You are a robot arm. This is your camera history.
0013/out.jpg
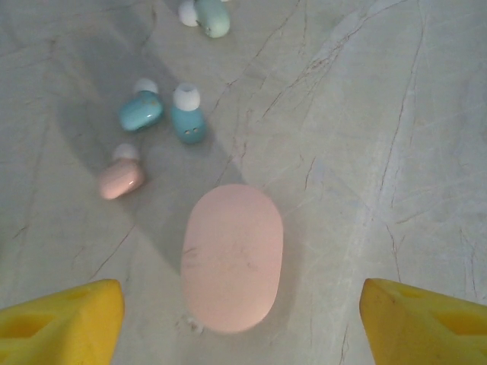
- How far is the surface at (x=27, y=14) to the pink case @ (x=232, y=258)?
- Roughly 166 mm in a straight line.
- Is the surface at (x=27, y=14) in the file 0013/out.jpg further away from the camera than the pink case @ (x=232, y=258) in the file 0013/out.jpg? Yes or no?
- Yes
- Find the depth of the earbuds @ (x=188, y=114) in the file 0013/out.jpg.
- The camera is 136 mm from the earbuds @ (x=188, y=114) in the file 0013/out.jpg.
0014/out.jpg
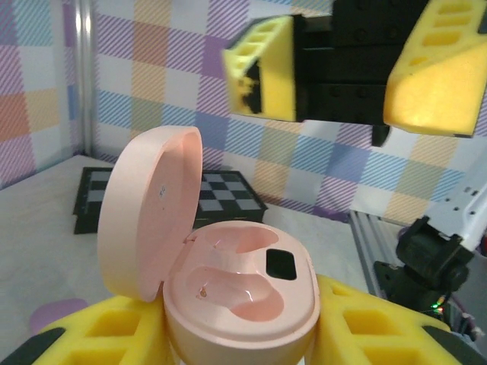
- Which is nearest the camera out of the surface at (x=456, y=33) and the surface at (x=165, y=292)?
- The surface at (x=165, y=292), I think.
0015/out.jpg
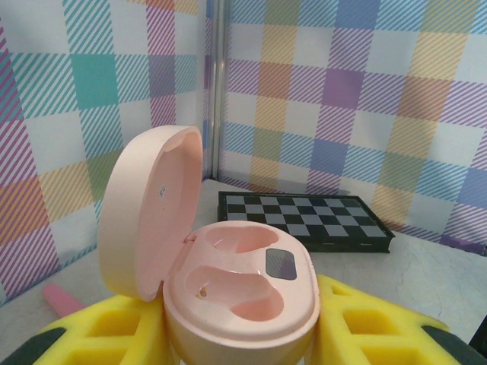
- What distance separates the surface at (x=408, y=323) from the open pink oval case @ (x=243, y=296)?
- It comes to 36 mm.
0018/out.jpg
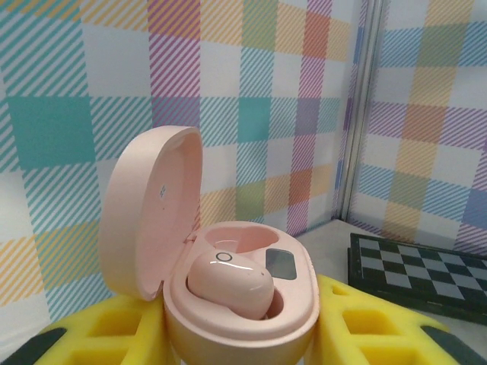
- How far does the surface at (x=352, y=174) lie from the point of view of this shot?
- Approximately 876 mm.
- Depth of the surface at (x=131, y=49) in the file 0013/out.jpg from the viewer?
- Close to 156 mm.
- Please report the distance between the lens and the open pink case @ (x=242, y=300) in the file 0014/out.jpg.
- That's 71 mm.
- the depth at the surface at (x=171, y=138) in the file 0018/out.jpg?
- It's roughly 66 mm from the lens.
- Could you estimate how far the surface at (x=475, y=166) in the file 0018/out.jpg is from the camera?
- I'd estimate 672 mm.
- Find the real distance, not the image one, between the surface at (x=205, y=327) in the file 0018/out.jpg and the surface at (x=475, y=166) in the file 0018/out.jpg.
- Straight line: 821 mm.
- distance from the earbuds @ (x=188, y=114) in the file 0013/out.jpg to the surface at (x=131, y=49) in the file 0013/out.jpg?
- The distance is about 55 mm.
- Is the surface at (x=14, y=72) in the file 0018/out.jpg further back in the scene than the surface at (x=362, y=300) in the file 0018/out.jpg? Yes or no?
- Yes
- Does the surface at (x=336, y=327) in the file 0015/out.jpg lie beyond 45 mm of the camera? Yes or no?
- Yes
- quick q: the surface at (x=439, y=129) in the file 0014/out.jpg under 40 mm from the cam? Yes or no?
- No
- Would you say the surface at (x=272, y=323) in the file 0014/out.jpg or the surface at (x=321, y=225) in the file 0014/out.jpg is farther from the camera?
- The surface at (x=321, y=225) in the file 0014/out.jpg.
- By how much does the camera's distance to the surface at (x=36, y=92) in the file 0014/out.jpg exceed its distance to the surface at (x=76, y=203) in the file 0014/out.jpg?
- It's 133 mm farther away.
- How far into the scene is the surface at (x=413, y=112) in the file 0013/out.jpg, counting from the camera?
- I'd say 159 mm.
